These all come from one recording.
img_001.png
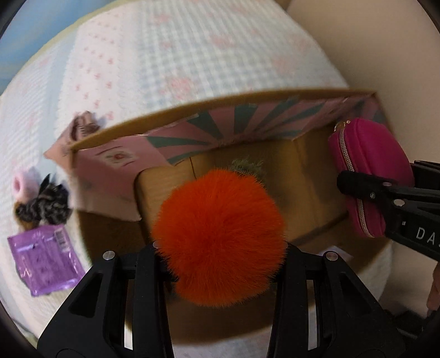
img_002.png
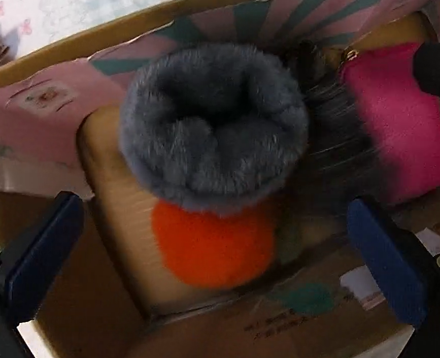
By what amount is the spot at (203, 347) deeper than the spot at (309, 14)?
23 millimetres

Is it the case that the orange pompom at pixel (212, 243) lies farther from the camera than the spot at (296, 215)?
no

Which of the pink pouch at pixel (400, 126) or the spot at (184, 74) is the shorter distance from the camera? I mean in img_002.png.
the spot at (184, 74)

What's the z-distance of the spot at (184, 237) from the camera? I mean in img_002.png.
153 millimetres

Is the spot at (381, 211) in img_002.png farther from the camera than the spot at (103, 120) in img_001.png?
no

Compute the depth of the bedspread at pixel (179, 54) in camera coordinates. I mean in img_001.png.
210 millimetres

